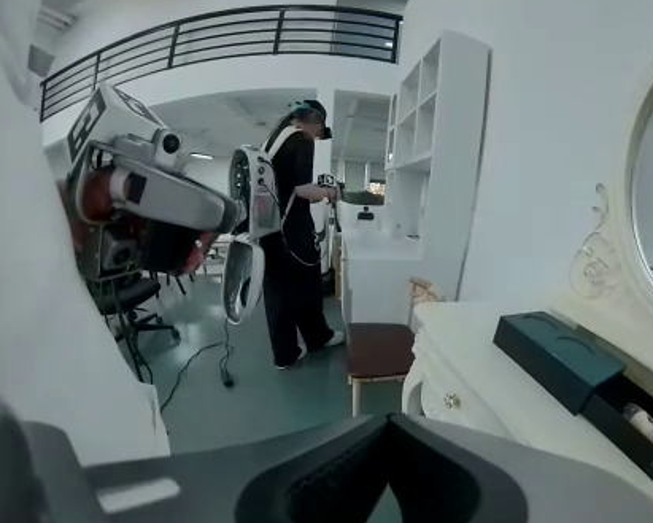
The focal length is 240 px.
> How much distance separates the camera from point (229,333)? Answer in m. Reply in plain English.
Measured from the camera, point (229,333) is 2.056 m away.
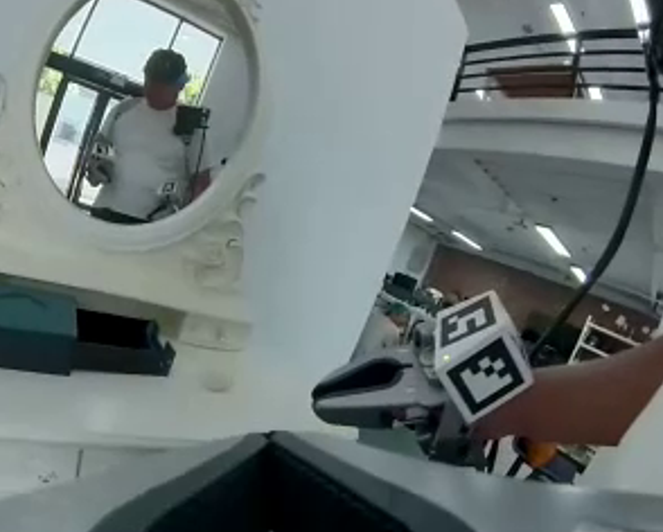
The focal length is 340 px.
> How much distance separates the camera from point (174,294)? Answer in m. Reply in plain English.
Measured from the camera, point (174,294) is 0.729 m away.
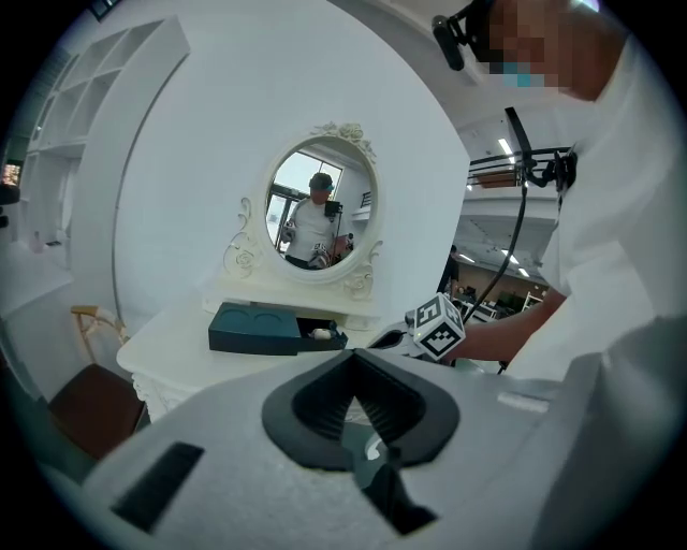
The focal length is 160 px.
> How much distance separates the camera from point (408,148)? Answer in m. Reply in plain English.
Measured from the camera, point (408,148) is 0.748 m away.
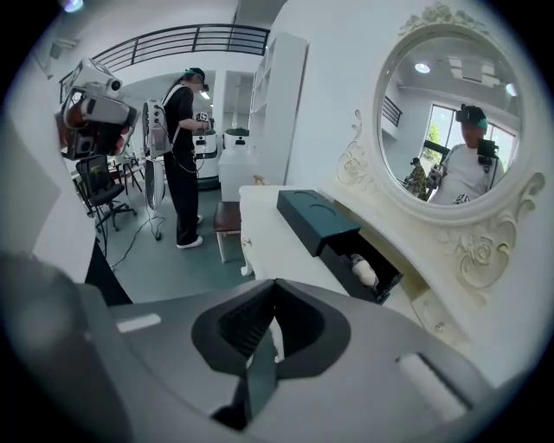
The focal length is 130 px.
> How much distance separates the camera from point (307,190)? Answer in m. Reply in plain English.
Measured from the camera, point (307,190) is 0.511 m away.
